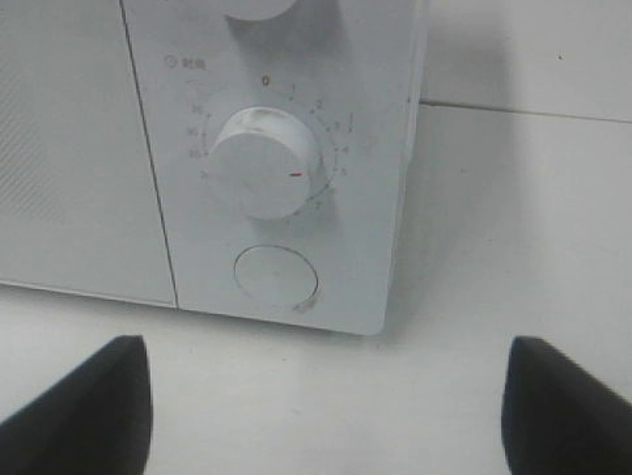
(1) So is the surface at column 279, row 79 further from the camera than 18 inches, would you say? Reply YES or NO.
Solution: NO
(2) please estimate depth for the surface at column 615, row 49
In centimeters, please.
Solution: The surface at column 615, row 49 sits about 56.6 centimeters away.
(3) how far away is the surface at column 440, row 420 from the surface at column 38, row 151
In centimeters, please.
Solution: About 19.4 centimeters.
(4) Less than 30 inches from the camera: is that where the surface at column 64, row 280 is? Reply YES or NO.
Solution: YES
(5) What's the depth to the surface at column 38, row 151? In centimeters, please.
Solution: Roughly 25.4 centimeters.
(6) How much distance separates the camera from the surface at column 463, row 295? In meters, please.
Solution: About 0.334 meters from the camera.
